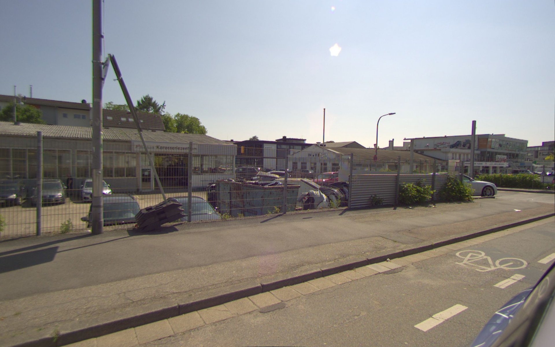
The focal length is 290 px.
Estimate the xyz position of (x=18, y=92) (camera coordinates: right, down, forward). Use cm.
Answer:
(-2471, -724, 2777)

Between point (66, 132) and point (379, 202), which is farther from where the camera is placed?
point (66, 132)

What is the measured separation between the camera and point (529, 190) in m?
22.5

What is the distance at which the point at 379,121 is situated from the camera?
23.2 metres

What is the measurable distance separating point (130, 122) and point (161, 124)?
627 centimetres

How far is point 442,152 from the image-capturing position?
68223 mm

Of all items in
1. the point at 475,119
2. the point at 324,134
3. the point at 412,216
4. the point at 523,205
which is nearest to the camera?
the point at 412,216

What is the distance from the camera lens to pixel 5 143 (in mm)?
21894

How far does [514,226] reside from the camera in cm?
821

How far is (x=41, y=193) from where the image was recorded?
4.77 meters

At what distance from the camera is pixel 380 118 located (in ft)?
75.8

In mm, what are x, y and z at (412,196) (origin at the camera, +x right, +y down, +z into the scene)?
(5102, 947, 10596)

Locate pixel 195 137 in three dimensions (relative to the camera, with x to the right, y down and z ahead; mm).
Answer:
(-9393, -3711, 34263)

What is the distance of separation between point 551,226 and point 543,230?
3.14 feet

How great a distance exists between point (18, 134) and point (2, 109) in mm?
33479

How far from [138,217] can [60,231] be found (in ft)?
31.1

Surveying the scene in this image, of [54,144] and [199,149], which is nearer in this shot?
[54,144]

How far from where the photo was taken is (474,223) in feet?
26.1

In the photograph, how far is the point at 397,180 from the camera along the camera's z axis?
1022 cm

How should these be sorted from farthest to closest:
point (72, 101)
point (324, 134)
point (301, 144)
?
point (301, 144), point (72, 101), point (324, 134)

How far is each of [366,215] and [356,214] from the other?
10.7 inches

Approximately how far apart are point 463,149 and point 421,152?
9.25 m

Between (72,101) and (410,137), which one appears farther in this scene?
(72,101)
